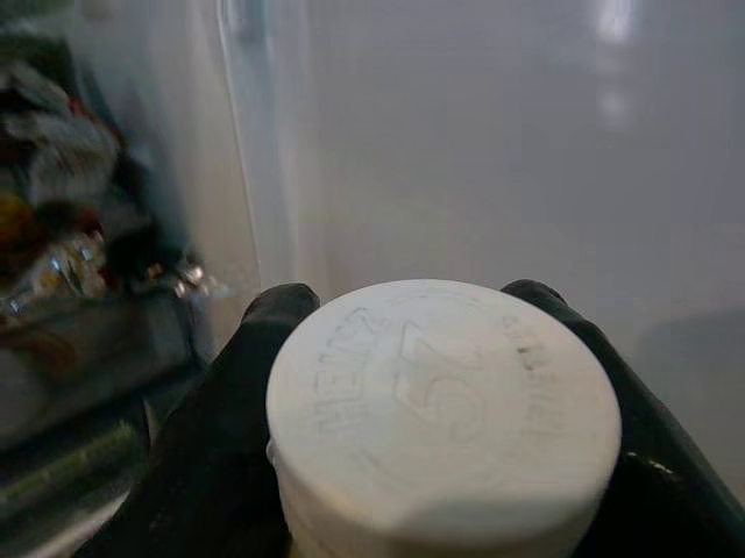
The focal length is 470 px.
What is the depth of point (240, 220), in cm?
36.0
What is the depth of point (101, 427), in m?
0.439
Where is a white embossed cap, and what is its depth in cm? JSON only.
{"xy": [444, 419], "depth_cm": 5.4}
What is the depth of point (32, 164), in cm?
39.2
